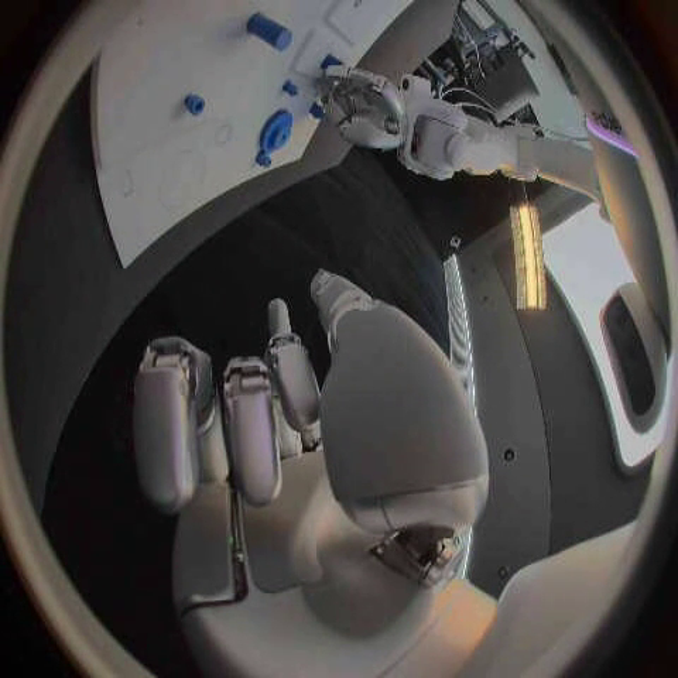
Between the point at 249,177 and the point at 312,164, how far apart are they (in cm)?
31.3

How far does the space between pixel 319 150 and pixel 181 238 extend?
1.398 ft

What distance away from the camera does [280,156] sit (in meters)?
0.299

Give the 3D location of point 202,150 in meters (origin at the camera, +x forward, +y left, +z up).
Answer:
(0.143, 0.146, 0.169)

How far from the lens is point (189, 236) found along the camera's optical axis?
244 mm

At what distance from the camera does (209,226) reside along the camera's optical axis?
0.281m

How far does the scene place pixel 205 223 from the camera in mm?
264

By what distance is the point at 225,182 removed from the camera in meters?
0.223

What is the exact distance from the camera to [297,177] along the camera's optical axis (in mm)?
471

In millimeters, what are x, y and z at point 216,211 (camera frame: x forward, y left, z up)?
(270, 204, 180)

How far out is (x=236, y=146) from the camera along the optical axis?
7.30 inches

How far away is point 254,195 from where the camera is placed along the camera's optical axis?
13.91 inches

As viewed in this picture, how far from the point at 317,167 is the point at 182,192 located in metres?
0.510

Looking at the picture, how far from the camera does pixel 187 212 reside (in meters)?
0.191

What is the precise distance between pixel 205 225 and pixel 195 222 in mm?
31

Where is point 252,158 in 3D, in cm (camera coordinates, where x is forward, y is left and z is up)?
(23.4, 12.8, 22.9)

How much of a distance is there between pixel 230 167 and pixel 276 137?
0.075 metres
